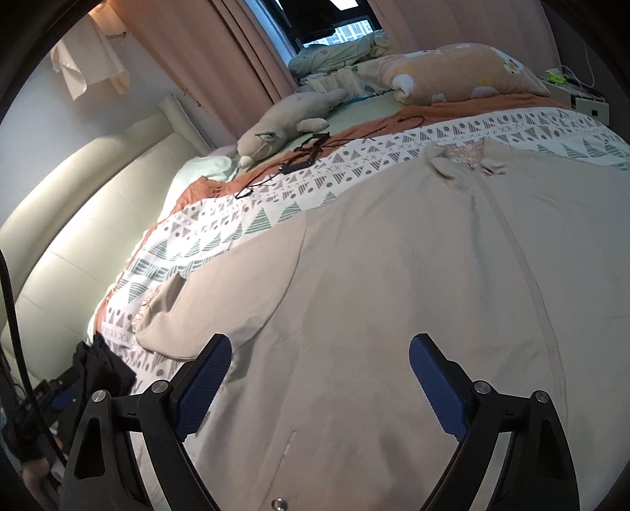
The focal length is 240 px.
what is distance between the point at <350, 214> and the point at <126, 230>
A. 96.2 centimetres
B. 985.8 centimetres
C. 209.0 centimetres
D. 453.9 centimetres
A
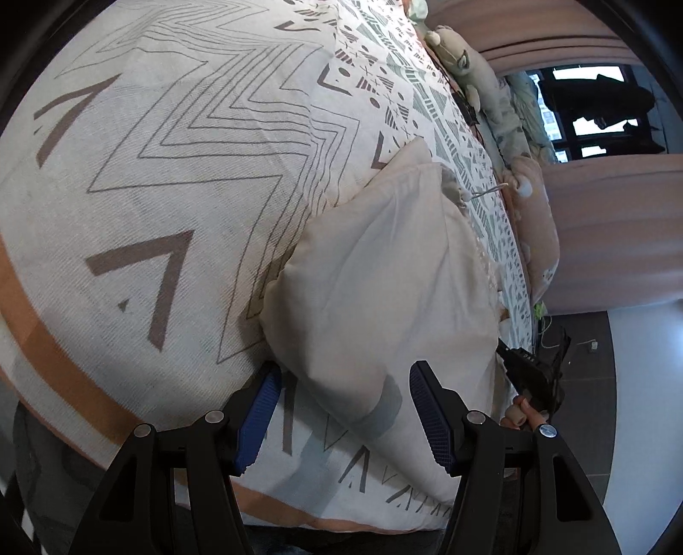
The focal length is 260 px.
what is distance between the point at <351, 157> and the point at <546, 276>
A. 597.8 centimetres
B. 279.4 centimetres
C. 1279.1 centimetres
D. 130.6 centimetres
D
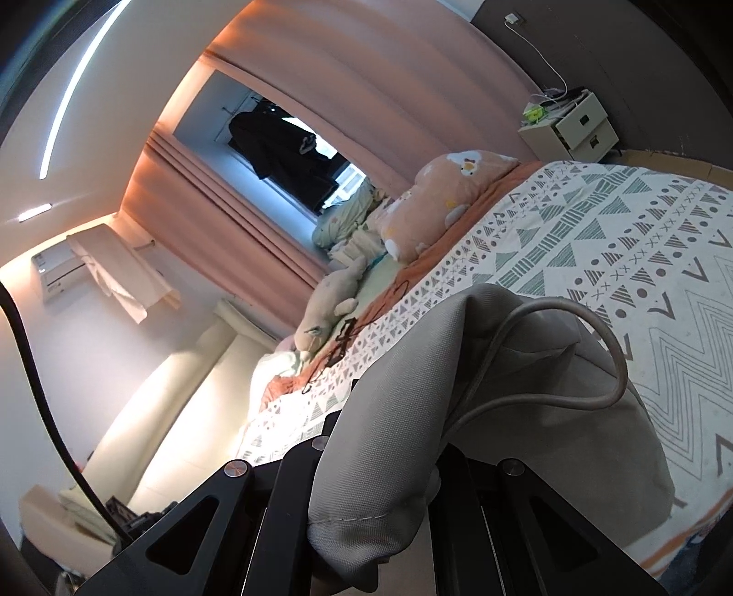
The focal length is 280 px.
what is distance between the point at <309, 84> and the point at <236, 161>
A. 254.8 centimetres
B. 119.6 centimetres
B
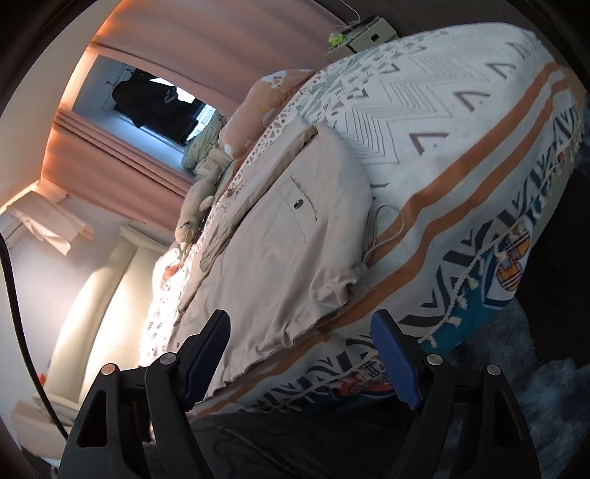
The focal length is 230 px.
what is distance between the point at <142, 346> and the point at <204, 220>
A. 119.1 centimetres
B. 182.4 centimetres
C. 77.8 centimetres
C
